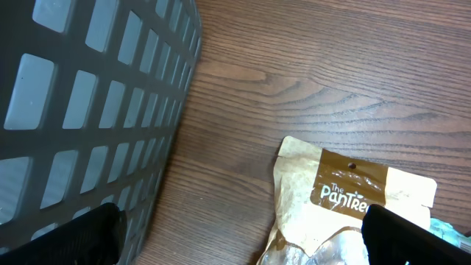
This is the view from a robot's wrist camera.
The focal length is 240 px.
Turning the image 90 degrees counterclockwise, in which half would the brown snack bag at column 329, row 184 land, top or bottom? top
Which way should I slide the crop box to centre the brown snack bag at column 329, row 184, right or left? right
